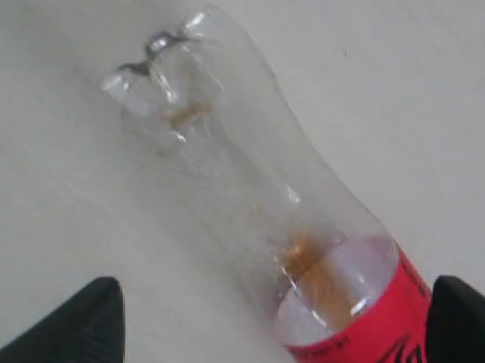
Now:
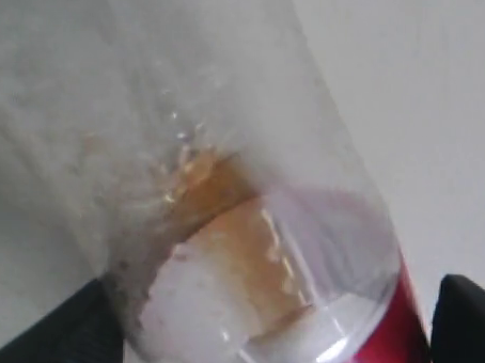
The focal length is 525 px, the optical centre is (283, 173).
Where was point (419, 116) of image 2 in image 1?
[421, 213]
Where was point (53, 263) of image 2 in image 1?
[215, 313]
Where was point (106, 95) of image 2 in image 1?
[236, 220]
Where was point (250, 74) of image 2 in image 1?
[309, 200]
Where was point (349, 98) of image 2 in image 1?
[371, 207]
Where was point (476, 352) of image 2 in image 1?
on the gripper
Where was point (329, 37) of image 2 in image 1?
[352, 175]
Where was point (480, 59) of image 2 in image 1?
[456, 174]
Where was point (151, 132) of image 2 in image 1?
[259, 237]
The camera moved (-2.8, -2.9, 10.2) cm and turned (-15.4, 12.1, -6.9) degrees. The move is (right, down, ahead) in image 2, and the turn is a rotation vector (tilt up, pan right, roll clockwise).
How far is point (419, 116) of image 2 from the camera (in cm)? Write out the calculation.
Match in image 1: (421, 213)
Lens distortion: small
Without the rotation = (421, 213) rotated by (15.4, -12.1, 6.9) degrees = (311, 81)
Shift in x = 311 − 419 = -108 px
Pixels from centre = 311 − 283 = 28 px
Depth = (focal length × move right − pixels from centre × move ahead) / shift = (525 × (-2.8) − 28 × 10.2) / (-108) = (-1470 − 285.6) / (-108) = -1755.6 / (-108) = 16.3 cm
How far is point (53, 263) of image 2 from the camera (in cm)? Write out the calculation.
Match in image 1: (215, 313)
Lens distortion: small
Without the rotation = (215, 313) rotated by (15.4, -12.1, 6.9) degrees = (93, 156)
Shift in y = 156 − 263 = -107 px
Pixels from centre = 156 − 173 = -17 px
Depth = (focal length × move down − pixels from centre × move ahead) / shift = (525 × (-2.9) − (-17) × 10.2) / (-107) = (-1522.5 − (-173.4)) / (-107) = -1349.1 / (-107) = 12.6 cm
